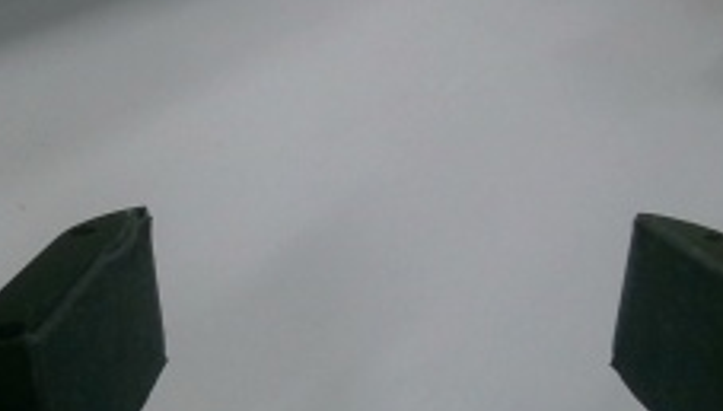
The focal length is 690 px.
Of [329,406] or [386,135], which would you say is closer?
[329,406]

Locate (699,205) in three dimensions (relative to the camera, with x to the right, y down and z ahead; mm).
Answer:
(123, 0, 255)

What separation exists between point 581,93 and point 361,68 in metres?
0.087

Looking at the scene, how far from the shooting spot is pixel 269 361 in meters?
0.181

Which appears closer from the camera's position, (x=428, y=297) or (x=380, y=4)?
(x=428, y=297)

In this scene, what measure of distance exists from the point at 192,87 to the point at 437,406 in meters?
0.125

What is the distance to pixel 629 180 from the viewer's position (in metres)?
0.253

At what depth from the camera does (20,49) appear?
0.705 ft

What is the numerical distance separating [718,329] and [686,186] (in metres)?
0.187

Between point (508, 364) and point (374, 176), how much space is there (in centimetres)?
7.2

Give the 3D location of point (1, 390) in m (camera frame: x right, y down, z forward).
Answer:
(-0.036, 0.018, 0.066)

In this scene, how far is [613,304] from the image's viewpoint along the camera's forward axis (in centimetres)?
22.1

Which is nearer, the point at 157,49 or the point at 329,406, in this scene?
the point at 329,406

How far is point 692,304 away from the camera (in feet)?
0.304

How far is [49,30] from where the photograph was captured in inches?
8.74

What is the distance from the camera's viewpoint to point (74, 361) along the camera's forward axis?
74 millimetres

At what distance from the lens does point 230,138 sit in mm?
218

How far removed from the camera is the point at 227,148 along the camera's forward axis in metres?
0.216

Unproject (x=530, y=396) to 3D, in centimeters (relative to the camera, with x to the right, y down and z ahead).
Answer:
(4.9, 5.5, 19.6)

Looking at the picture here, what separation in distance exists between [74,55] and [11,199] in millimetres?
55

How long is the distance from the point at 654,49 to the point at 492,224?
128 millimetres
